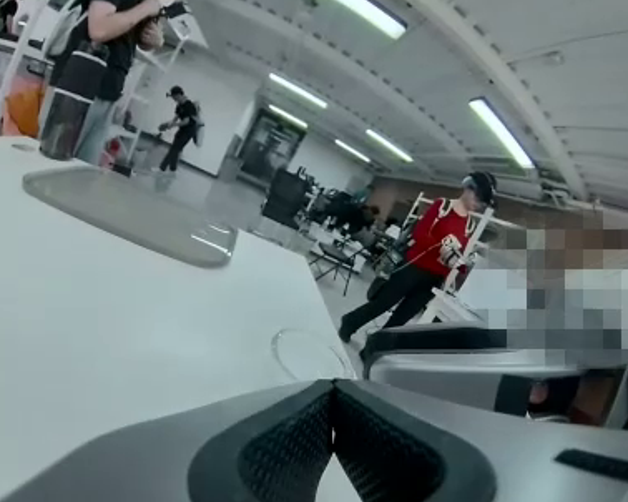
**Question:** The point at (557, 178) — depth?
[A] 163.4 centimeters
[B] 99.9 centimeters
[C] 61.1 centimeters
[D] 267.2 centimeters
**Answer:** D

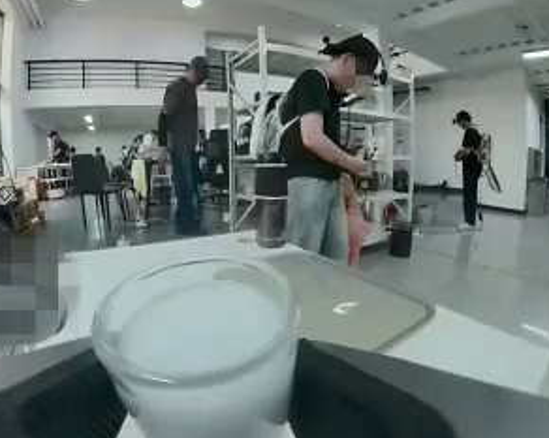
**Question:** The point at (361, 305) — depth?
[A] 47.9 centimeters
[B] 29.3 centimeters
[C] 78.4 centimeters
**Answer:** A

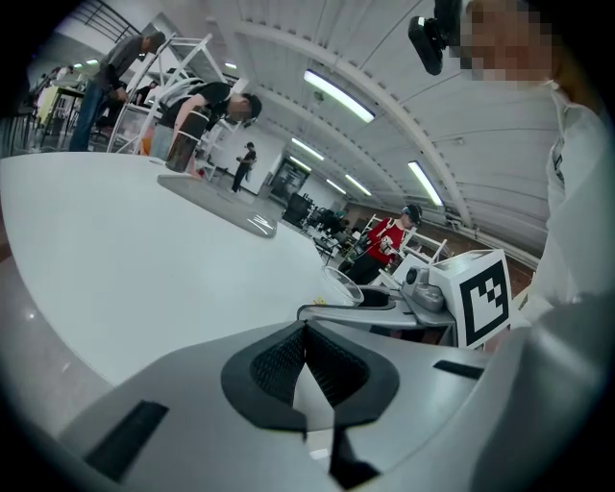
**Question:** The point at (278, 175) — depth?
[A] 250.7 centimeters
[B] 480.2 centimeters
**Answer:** B

